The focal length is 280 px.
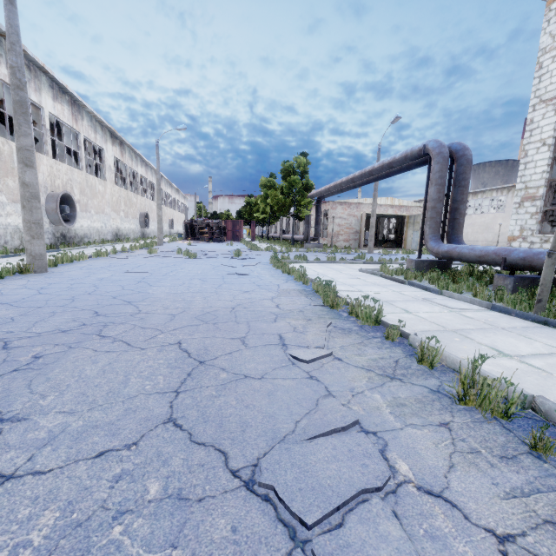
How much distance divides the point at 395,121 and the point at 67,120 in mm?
22558

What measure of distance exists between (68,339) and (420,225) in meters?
31.3

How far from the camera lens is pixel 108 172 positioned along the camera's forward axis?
24.4 metres

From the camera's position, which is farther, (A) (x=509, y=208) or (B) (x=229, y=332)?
(A) (x=509, y=208)

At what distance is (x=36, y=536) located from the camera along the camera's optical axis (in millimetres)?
1340

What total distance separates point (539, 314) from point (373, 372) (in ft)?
15.5

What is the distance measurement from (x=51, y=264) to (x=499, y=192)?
44.4 meters

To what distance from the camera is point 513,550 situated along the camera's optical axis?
1353mm

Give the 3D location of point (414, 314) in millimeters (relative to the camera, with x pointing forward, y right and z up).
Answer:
(5488, 2701, -712)

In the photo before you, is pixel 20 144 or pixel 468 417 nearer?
pixel 468 417

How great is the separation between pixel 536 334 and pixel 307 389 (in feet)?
14.2

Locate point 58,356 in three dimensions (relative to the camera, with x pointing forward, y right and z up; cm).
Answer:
(318, -251, -90)

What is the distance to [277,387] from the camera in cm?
271

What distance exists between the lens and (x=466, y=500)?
5.25 ft

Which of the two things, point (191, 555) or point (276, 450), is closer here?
point (191, 555)

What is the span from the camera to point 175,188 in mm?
57312

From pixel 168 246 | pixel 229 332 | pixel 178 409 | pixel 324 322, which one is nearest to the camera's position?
pixel 178 409

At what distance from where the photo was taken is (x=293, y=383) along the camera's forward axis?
9.14ft

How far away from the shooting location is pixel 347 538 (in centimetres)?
135

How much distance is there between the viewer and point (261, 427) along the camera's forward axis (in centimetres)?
214

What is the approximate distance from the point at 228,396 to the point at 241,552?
1272mm

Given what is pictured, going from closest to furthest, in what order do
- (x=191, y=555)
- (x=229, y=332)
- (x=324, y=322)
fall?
(x=191, y=555)
(x=229, y=332)
(x=324, y=322)

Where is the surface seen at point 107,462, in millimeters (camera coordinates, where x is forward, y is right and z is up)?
(1774, -1090, -1178)
